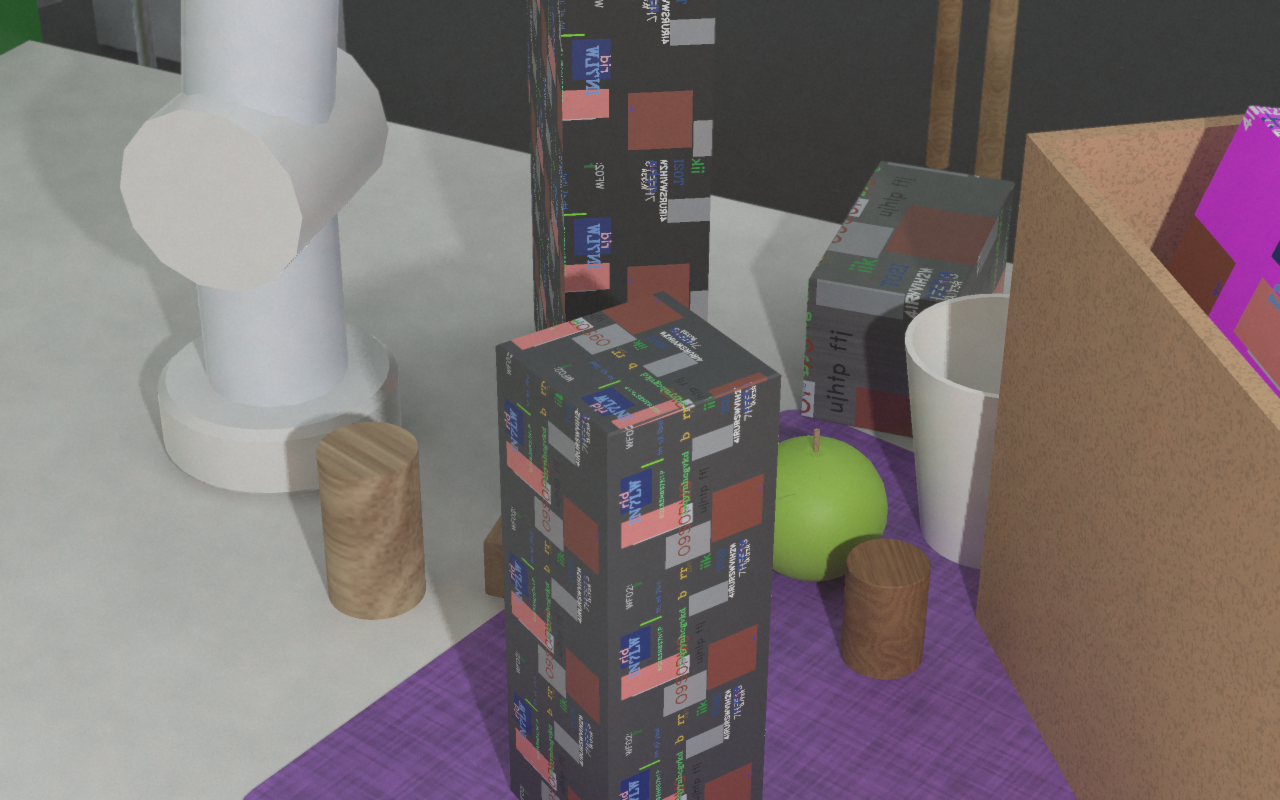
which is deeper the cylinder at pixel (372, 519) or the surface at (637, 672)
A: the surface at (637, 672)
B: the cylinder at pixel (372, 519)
B
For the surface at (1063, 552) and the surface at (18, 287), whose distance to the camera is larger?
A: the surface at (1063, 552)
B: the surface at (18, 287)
B
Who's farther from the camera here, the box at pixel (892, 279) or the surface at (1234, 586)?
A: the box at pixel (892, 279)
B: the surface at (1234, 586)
A
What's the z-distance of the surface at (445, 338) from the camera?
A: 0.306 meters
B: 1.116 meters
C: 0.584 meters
B
